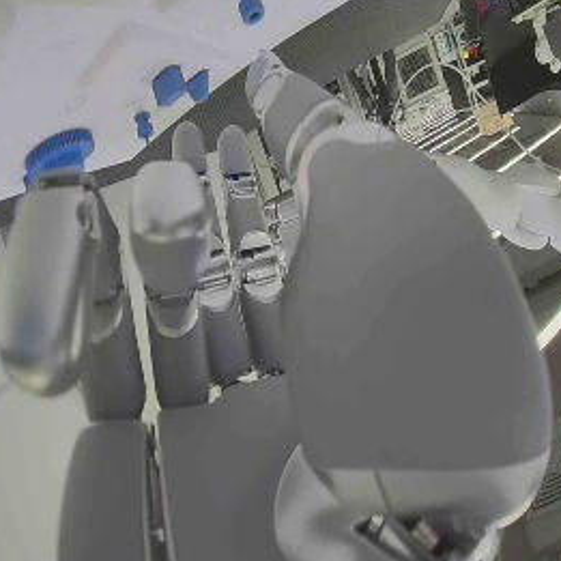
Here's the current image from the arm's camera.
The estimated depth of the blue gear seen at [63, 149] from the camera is 18.3 centimeters.
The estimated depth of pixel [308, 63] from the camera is 36.4 centimeters.
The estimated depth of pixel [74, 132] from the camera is 18.5 centimeters.
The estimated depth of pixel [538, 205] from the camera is 34.1 centimeters.
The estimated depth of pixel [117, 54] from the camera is 13.2 centimeters.
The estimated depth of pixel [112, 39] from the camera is 11.7 centimeters.
